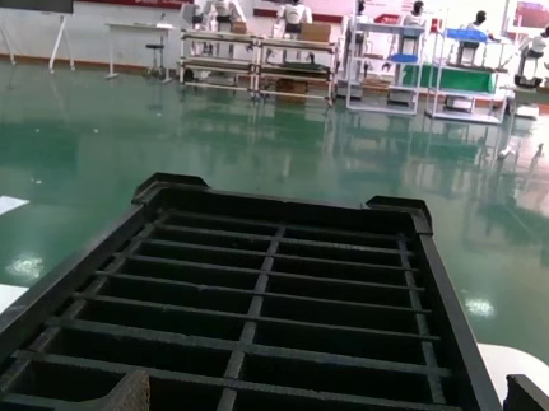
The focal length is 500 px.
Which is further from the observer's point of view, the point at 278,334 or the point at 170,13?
the point at 170,13

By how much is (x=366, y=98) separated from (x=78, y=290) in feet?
21.17

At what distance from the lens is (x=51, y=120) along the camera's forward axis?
444.9 cm

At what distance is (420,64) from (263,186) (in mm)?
3861

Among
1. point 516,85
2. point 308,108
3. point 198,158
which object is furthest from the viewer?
point 308,108

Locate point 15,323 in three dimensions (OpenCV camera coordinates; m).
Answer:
(-0.176, 0.080, 0.351)

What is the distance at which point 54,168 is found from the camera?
330.4 cm

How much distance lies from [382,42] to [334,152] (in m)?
2.83

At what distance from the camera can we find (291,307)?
1.412 ft

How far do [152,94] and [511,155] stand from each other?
13.289 feet

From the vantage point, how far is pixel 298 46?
19.932ft

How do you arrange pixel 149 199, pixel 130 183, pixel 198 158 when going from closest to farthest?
pixel 149 199, pixel 130 183, pixel 198 158

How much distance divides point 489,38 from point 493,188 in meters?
3.25

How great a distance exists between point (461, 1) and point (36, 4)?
18.273ft

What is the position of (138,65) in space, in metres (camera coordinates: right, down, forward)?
(-1.887, -1.949, 6.886)

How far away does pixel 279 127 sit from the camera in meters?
4.98

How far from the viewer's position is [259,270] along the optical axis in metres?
0.47

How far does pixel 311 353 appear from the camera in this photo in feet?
1.19

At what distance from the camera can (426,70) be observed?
6.32 meters

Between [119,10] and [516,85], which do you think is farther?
[119,10]

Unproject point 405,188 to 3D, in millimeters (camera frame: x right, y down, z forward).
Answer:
(937, -121, 3526)

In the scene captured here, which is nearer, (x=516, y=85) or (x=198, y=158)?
(x=198, y=158)

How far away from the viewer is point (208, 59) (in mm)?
6420
